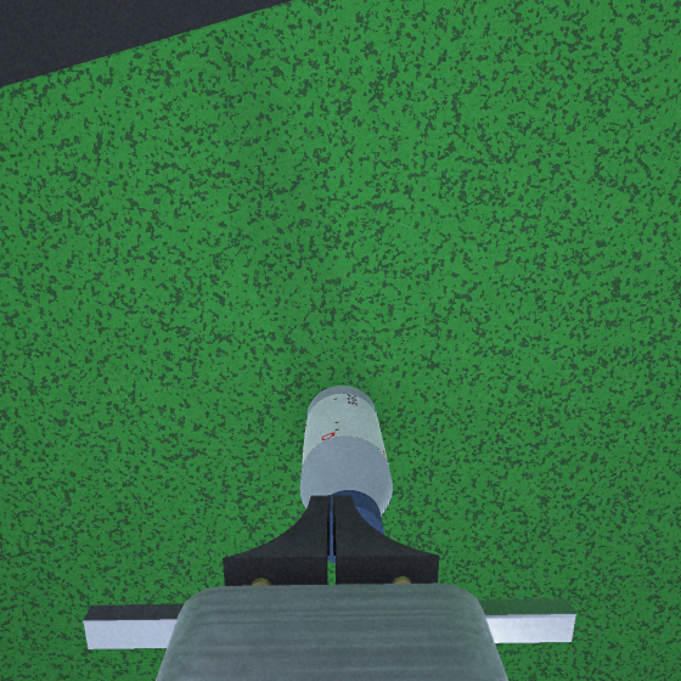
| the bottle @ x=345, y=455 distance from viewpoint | 254mm |
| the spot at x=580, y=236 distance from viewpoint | 321mm |
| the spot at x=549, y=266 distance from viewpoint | 325mm |
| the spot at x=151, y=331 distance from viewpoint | 330mm |
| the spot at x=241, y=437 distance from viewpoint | 350mm |
